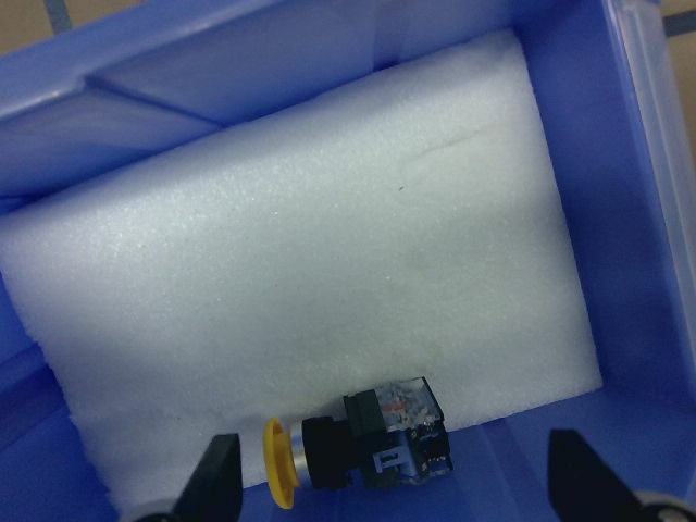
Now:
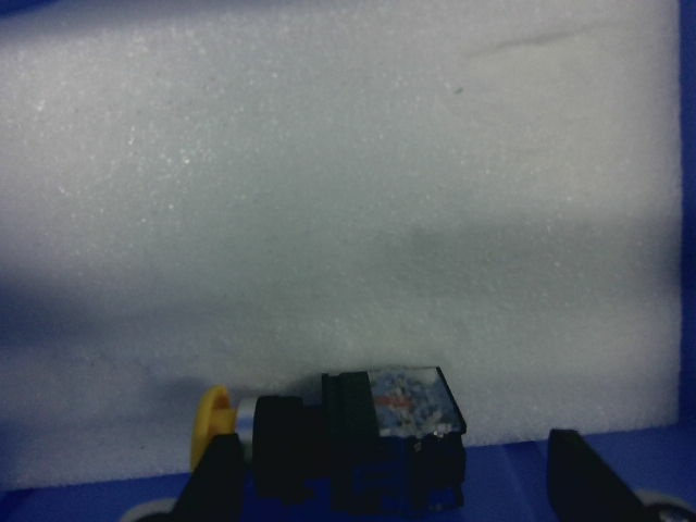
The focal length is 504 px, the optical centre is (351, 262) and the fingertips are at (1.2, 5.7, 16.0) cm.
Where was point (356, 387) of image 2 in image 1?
[368, 401]
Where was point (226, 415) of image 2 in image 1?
[283, 438]
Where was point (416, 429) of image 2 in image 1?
[410, 423]
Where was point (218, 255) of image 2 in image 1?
[256, 326]
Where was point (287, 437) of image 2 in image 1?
[326, 445]
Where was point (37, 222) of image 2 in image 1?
[127, 325]
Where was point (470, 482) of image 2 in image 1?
[455, 452]
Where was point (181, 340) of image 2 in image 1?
[239, 390]
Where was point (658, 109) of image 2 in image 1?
[539, 175]
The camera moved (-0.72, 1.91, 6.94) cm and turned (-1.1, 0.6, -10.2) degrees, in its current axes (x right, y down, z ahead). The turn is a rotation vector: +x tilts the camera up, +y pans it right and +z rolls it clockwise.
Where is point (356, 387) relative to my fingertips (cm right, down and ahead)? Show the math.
In image 1: (368, 401)
Lens distortion: small
Without the rotation = (368, 401) rotated by (1.1, -0.6, 10.2) degrees = (339, 391)
Shift in x = 339 - 356 = -17 px
Pixels from centre = 339 - 351 = -12 px
Depth = (focal length · move right - pixels from centre · move ahead) / shift = (504 · (-0.72) - (-12) · 6.94) / (-17) = (-362.88 - (-83.28)) / (-17) = -279.6 / (-17) = 16.4 cm
Right of the camera = (x - centre x) · depth / focal length = (356 - 351) · 16.4 / 504 = 0.2 cm
Down from the camera = (y - centre y) · depth / focal length = (387 - 262) · 16.4 / 504 = 4.1 cm
From the fingertips = (right, down, depth) - fingertips = (0.2, 4.1, 16.4) - (1.2, 5.7, 16.0) = (-1.0, -1.6, 0.4) cm
Is that point where the fingertips would close? maybe
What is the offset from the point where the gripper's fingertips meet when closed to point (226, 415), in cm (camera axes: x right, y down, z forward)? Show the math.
In image 1: (283, 438)
Lens distortion: small
Without the rotation = (283, 438) rotated by (1.1, -0.6, 10.2) degrees = (249, 412)
Shift in x = 249 - 226 = 23 px
Pixels from centre = 249 - 351 = -102 px
Depth = (focal length · move right - pixels from centre · move ahead) / shift = (504 · (-0.72) - (-102) · 6.94) / 23 = (-362.88 - (-707.88)) / 23 = 345 / 23 = 15.0 cm
Right of the camera = (x - centre x) · depth / focal length = (226 - 351) · 15.0 / 504 = -3.7 cm
Down from the camera = (y - centre y) · depth / focal length = (415 - 262) · 15.0 / 504 = 4.6 cm
From the fingertips = (right, down, depth) - fingertips = (-3.7, 4.6, 15.0) - (1.2, 5.7, 16.0) = (-4.9, -1.1, -1.0) cm
Is that point where the fingertips would close? maybe
